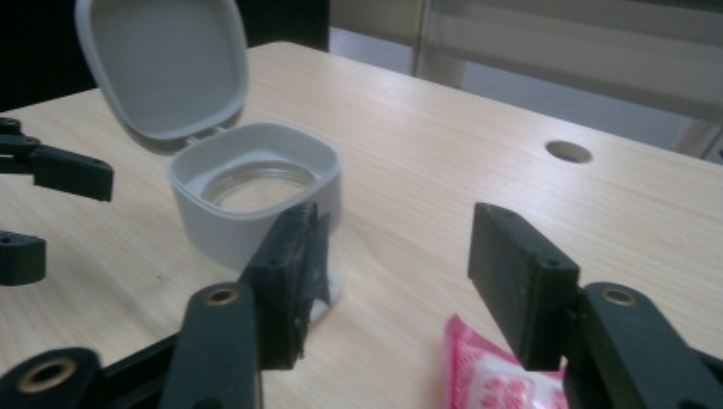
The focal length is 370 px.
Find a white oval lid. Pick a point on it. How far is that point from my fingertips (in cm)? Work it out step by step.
Where the fingertips would meet: pixel (390, 226), depth ≈ 11.2 cm
White oval lid: pixel (164, 46), depth ≈ 17.5 cm
Forward = object depth − fingertip depth = 17.5 − 11.2 = 6.3 cm
Right of the fingertips ≈ -10.2 cm
Down from the fingertips ≈ -8.1 cm
Total distance = √(forward² + right² + down²) = √(6.3² + (-10.2)² + (-8.1)²) = 14.5 cm
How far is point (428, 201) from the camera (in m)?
0.337
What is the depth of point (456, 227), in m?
0.312
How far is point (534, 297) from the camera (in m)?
0.072
